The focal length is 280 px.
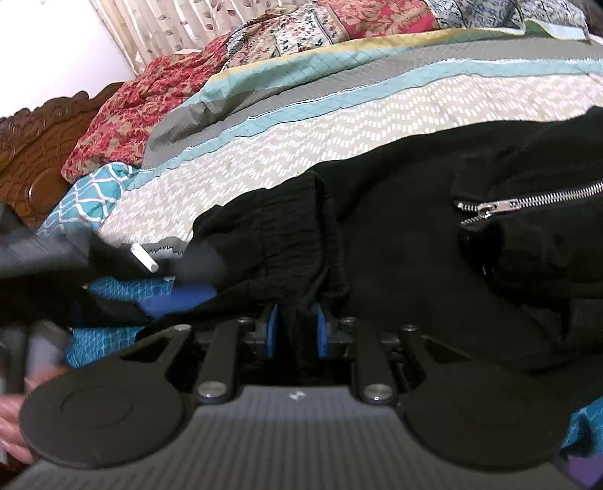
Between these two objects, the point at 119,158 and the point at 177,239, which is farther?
the point at 119,158

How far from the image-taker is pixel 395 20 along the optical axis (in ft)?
1.547

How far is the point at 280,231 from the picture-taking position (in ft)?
0.560

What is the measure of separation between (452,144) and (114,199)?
34.17 inches

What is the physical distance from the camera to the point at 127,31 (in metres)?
1.010

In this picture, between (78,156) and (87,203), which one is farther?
(78,156)

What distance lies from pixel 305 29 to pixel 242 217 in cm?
63.3

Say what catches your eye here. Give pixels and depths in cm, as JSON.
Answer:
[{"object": "zipper", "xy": [527, 199], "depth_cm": 12.2}]

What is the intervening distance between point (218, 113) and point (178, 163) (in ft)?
0.669

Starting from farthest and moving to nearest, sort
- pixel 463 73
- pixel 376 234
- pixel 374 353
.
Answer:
pixel 463 73, pixel 376 234, pixel 374 353

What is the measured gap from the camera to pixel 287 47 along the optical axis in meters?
0.575

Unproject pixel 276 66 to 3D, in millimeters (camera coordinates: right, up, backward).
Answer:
(-44, 420, -574)

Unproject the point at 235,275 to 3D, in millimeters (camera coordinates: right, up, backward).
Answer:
(-37, -20, -173)

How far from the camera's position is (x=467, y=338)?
11.5 cm

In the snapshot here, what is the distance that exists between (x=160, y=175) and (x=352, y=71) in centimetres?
51.5

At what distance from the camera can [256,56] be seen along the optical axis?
2.060ft

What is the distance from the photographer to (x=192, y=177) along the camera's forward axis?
0.495 meters

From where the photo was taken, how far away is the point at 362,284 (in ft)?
0.533
